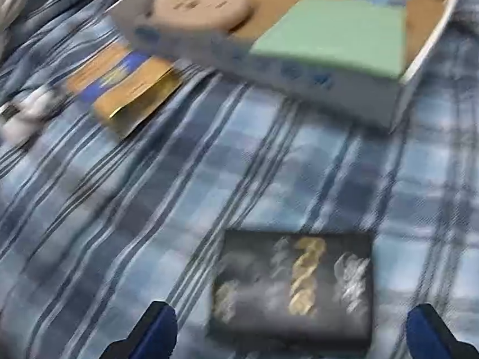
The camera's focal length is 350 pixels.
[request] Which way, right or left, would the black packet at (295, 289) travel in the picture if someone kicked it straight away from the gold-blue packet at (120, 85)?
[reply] Right.
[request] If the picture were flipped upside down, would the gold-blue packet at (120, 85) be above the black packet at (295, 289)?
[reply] No.
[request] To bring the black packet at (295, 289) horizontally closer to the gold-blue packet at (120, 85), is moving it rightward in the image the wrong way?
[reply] Yes.
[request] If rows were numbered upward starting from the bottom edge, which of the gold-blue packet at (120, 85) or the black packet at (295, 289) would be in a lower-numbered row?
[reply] The black packet.
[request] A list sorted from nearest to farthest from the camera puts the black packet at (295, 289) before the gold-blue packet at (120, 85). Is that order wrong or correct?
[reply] Correct.
